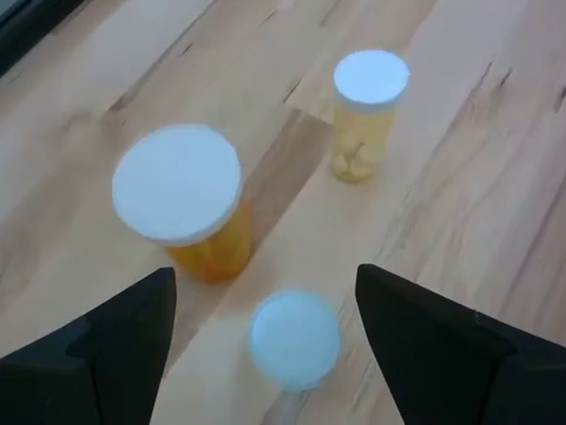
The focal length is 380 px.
Please estimate how far the larger amber bottle located at <178, 194> lies ahead of the gripper tips along its pointing axis.
Answer:
Roughly 2.6 centimeters.
Forward distance along the tool axis, fingertips to the small pale bottle located at <370, 96>?
Answer:
4.7 centimeters forward.
How far would my fingertips travel in a straight line to get to the pale round cap?
Answer:
Looks like 1.7 centimeters.
For this frame, decide whether the end effector is aligned with the larger amber bottle located at <178, 194> to within 2.2 centimeters.
Answer:
no
